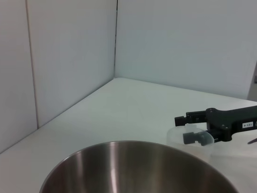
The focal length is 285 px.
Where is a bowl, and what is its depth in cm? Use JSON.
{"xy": [144, 188], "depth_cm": 42.2}
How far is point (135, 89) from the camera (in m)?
0.845
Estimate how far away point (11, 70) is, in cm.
51.4
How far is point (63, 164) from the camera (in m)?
0.360
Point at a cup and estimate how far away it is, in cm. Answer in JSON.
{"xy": [193, 143], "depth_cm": 46.9}
